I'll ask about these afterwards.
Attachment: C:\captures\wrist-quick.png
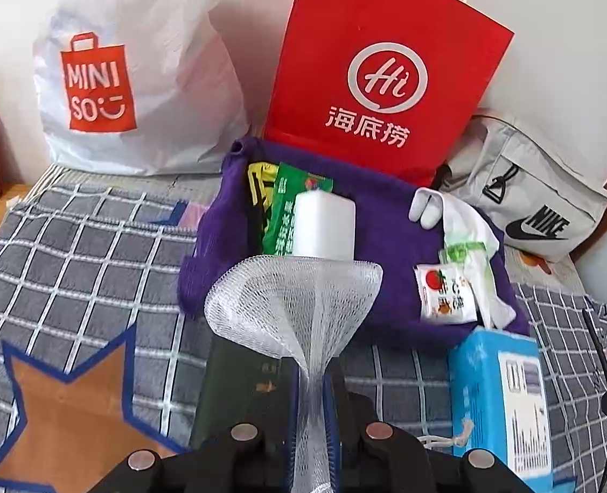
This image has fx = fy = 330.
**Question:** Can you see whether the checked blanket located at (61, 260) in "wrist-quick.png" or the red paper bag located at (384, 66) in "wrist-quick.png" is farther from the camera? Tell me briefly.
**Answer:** Farther: the red paper bag

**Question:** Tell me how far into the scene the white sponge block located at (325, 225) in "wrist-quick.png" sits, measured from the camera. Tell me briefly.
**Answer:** Around 10.7 inches.

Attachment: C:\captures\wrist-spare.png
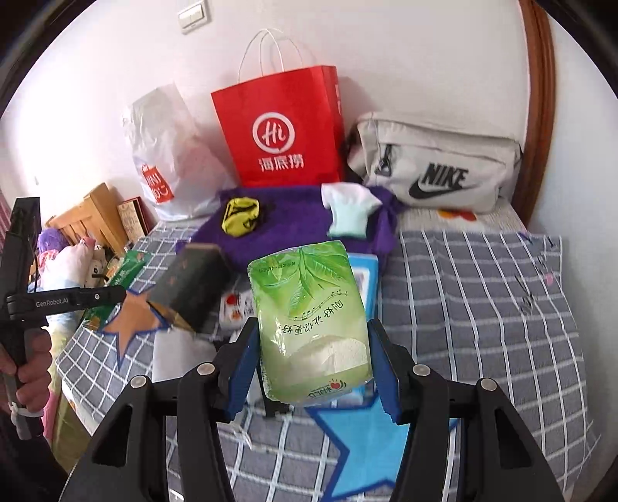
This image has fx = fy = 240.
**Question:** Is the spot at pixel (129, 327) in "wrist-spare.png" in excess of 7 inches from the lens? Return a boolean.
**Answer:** True

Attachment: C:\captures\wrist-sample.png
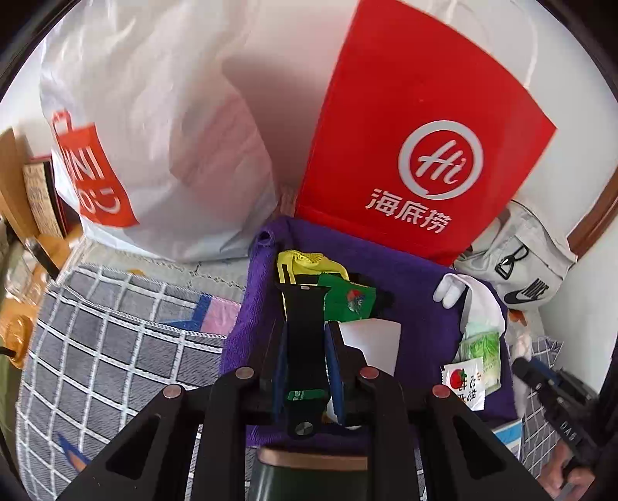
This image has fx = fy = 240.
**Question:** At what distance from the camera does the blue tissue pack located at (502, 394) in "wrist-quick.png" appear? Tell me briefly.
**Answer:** 8.5 inches, roughly.

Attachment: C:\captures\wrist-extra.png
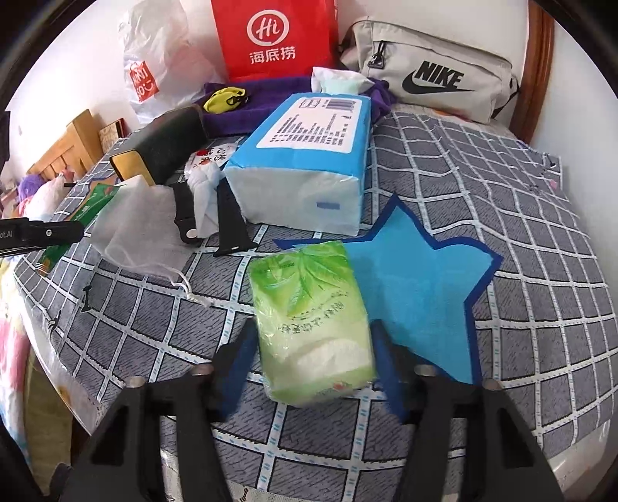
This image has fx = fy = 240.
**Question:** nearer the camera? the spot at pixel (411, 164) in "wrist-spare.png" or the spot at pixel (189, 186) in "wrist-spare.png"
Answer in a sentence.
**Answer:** The spot at pixel (411, 164) in "wrist-spare.png" is in front.

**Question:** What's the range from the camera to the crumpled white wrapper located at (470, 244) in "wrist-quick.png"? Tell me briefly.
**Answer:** About 13.3 inches from the camera.

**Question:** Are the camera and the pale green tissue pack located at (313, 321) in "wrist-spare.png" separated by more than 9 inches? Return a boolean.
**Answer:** False

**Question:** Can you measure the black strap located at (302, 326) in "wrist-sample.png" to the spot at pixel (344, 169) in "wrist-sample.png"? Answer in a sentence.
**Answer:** The distance is about 5.8 inches.

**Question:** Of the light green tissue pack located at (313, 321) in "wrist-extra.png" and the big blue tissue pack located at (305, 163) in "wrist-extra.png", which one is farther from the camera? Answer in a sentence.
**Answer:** The big blue tissue pack is the more distant one.

